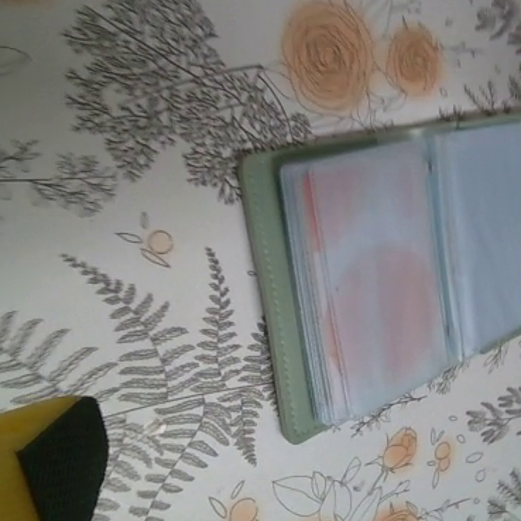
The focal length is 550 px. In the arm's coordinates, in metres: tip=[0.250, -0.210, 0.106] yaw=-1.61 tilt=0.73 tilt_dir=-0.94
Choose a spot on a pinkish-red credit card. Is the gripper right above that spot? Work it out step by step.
Pinkish-red credit card: pixel (369, 291)
Spot straight below the gripper: (152, 326)
Offset right in the picture ≈ 0.077 m
Offset up in the picture ≈ 0.005 m
Picture right, in the arm's axes = (cos(yaw), sin(yaw)) = (cos(-1.61), sin(-1.61)) = (-0.039, -0.999)
Picture up, in the arm's axes = (-sin(yaw), cos(yaw)) = (0.999, -0.039)
Move = offset right × picture right + offset up × picture up = 0.077 × (-0.039, -0.999) + 0.005 × (0.999, -0.039) = (0.002, -0.077) m
Target = tip + move = (0.250, -0.210) + (0.002, -0.077) = (0.252, -0.287) m
Length of the move = √(0.002² + (-0.077)²) = 0.077 m
Lined up (within 0.02 m)? 0.077 ≥ 0.02, so no
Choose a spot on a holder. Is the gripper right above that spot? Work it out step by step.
Holder: pixel (408, 281)
Spot straight below the gripper: (152, 326)
Offset right in the picture ≈ 0.097 m
Offset up in the picture ≈ 0.007 m
Picture right, in the arm's axes = (cos(yaw), sin(yaw)) = (cos(-1.61), sin(-1.61)) = (-0.039, -0.999)
Picture up, in the arm's axes = (-sin(yaw), cos(yaw)) = (0.999, -0.039)
Move = offset right × picture right + offset up × picture up = 0.097 × (-0.039, -0.999) + 0.007 × (0.999, -0.039) = (0.003, -0.097) m
Target = tip + move = (0.250, -0.210) + (0.003, -0.097) = (0.253, -0.307) m
Length of the move = √(0.003² + (-0.097)²) = 0.097 m
Lined up (within 0.02 m)? 0.097 ≥ 0.02, so no
